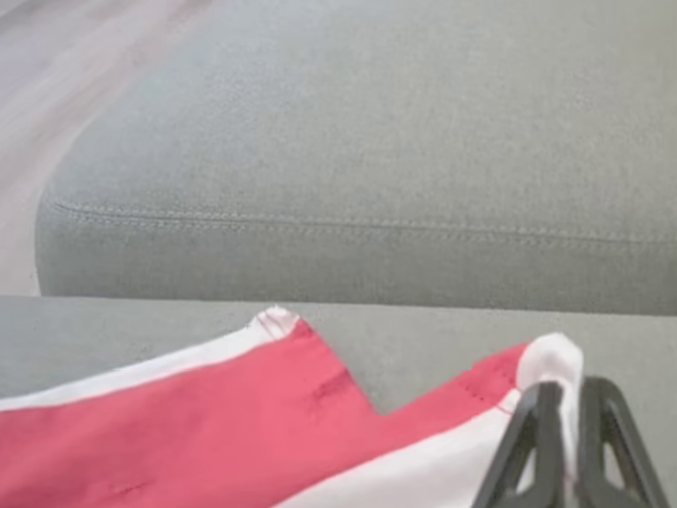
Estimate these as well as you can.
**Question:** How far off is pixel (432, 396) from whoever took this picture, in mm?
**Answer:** 288 mm, roughly.

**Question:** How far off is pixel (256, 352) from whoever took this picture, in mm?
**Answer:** 335 mm, roughly.

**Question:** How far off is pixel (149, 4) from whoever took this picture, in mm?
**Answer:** 1959 mm, roughly.

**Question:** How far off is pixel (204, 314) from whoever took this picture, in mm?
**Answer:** 379 mm, roughly.

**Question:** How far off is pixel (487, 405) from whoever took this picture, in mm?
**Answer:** 272 mm, roughly.

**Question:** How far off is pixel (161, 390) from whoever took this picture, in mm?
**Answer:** 315 mm, roughly.

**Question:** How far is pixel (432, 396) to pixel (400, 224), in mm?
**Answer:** Just about 210 mm.

